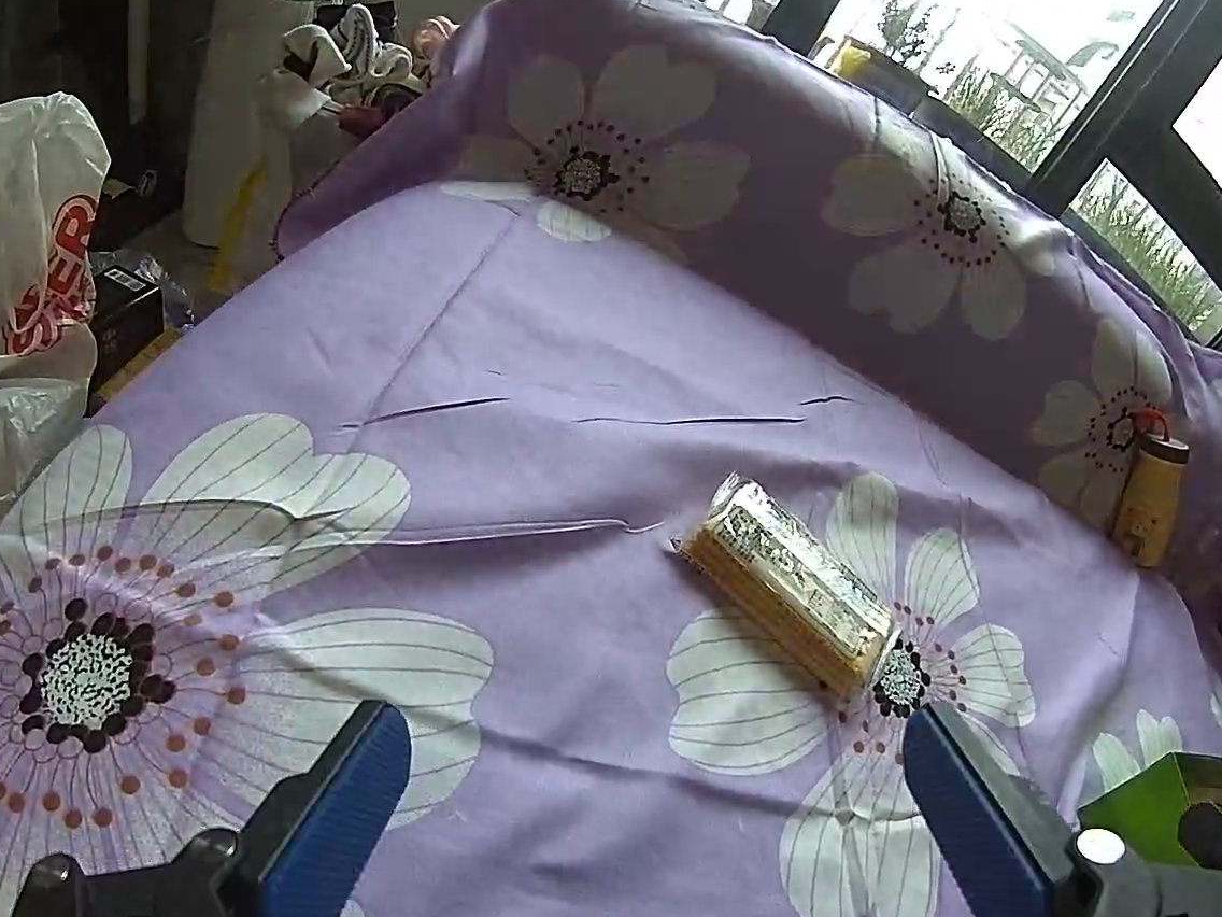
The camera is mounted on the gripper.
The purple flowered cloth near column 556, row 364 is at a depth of 32 centimeters.
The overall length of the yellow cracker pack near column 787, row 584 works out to 11 centimeters.
